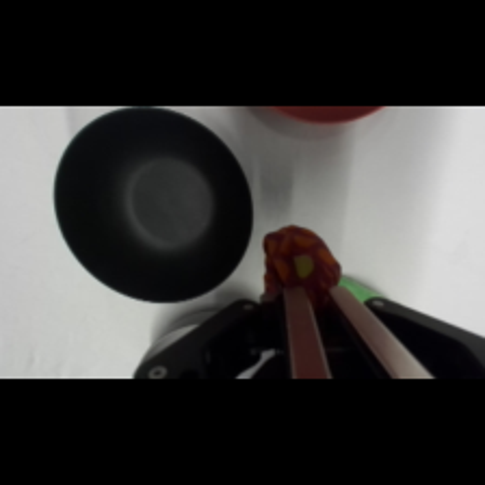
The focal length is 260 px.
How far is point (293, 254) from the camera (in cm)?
12.9
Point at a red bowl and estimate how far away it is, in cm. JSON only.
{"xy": [308, 118], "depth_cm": 21.8}
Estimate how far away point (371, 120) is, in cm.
26.3
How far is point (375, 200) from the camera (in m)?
0.28
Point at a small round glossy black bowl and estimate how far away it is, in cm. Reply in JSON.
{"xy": [148, 200], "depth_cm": 28.6}
